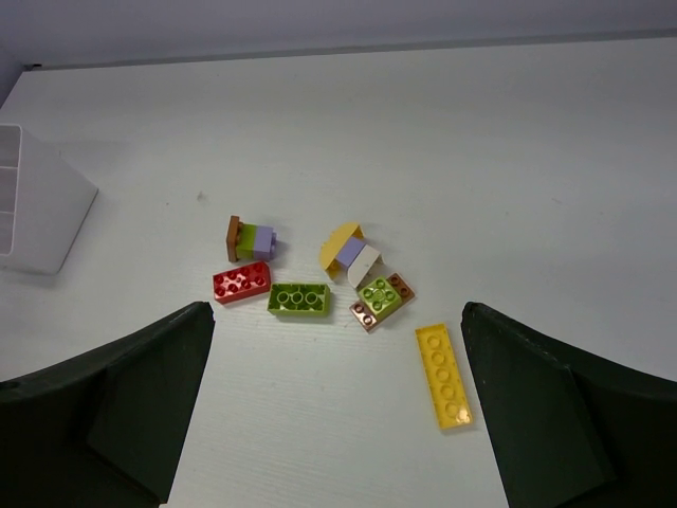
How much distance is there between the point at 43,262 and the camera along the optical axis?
1.764 feet

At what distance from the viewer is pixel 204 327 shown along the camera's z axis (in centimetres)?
14.5

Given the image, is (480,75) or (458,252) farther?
(480,75)

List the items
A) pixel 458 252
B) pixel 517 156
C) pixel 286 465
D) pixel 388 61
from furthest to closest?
1. pixel 388 61
2. pixel 517 156
3. pixel 458 252
4. pixel 286 465

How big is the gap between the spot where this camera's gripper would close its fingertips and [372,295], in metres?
0.275

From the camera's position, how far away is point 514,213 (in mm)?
455

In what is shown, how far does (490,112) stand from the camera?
0.519 meters

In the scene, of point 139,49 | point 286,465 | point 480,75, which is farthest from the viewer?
point 139,49

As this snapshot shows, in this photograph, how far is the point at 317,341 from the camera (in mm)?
443

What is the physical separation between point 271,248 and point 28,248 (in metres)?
0.312

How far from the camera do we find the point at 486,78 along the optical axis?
0.543m

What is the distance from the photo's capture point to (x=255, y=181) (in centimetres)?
55.2

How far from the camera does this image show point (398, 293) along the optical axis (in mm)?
433

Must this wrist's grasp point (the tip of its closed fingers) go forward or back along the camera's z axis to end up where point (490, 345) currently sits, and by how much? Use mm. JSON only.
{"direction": "back", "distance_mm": 29}

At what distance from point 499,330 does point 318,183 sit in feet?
1.422

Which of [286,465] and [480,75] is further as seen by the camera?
[480,75]

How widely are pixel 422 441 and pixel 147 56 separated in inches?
30.21

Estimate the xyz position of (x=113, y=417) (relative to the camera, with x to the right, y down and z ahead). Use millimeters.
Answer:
(-47, 35, 87)

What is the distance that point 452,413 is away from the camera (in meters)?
0.380

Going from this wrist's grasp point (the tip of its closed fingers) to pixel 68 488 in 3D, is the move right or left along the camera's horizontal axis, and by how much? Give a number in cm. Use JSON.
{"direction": "left", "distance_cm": 4.8}

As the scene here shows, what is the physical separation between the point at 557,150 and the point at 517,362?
1.485ft

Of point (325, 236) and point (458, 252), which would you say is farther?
point (325, 236)

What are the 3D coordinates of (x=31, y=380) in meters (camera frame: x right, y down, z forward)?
(-0.060, 0.025, 0.081)

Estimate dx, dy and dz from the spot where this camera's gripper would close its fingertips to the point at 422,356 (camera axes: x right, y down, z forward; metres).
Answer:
(0.086, 0.081, 0.258)

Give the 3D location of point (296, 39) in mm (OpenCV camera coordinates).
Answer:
(-61, -338, 659)

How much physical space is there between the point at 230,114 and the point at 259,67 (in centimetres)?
9.9

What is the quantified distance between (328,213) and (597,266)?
0.292 meters
